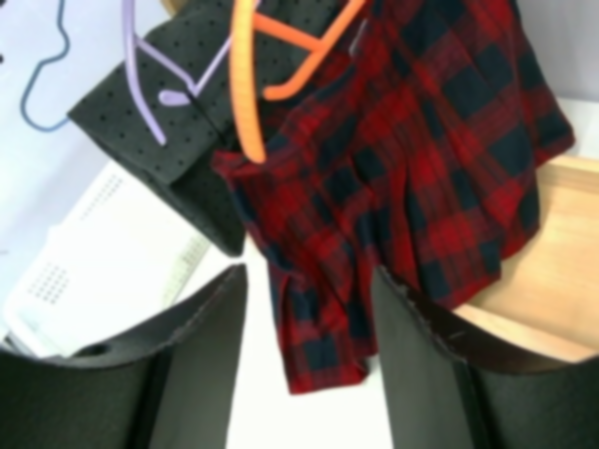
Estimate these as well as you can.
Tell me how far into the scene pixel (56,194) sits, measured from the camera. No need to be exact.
35 in
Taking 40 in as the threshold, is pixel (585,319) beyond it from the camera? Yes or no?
No
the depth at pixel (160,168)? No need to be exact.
15 in
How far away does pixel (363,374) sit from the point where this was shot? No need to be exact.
22 in
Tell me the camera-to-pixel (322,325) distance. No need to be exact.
22 in
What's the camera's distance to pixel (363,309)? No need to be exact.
21 in
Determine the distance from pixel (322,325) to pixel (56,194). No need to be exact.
25 in
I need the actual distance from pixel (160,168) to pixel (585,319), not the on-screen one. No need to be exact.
19 in
